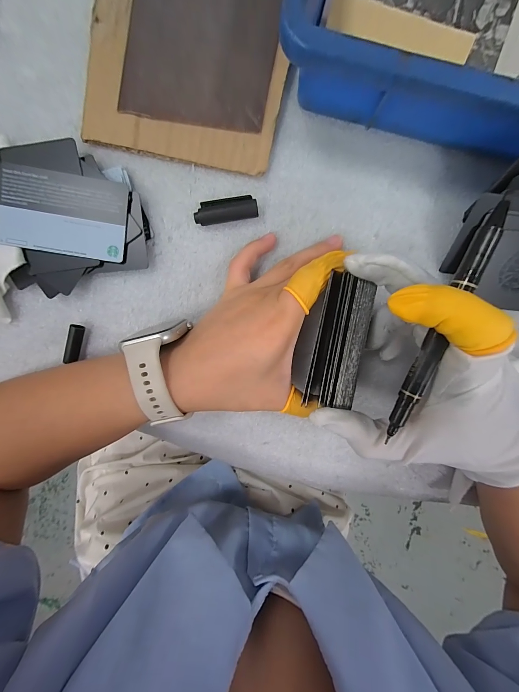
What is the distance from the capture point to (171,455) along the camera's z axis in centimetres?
38.1

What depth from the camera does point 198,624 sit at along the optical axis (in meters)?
0.168

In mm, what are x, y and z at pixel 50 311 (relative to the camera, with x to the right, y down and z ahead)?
(-159, -26, 213)

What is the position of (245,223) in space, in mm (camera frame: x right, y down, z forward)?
(-10, -91, 208)

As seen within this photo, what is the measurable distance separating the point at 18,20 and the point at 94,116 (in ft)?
0.257

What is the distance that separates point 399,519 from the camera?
105.2 centimetres

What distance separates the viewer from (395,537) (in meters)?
1.060

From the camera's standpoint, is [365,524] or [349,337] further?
[365,524]

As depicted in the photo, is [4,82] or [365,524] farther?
[365,524]

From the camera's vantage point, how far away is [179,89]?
184 mm

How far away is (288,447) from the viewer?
0.230 metres

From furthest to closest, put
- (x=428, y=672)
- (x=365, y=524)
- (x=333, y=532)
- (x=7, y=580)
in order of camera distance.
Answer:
(x=365, y=524) → (x=333, y=532) → (x=428, y=672) → (x=7, y=580)

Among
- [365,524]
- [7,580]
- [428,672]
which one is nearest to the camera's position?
[7,580]

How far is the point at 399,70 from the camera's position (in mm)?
137

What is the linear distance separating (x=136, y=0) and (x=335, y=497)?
1.744 ft

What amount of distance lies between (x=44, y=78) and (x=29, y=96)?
0.016 meters

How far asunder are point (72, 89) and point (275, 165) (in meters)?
0.149

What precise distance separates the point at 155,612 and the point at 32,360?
0.195 m

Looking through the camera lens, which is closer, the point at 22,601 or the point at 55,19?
the point at 22,601

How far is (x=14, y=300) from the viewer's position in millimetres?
210

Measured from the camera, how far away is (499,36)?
0.608 feet

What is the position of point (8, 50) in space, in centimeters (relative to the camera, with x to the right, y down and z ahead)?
(-16.7, -19.7, 18.7)

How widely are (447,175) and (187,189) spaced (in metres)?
0.187
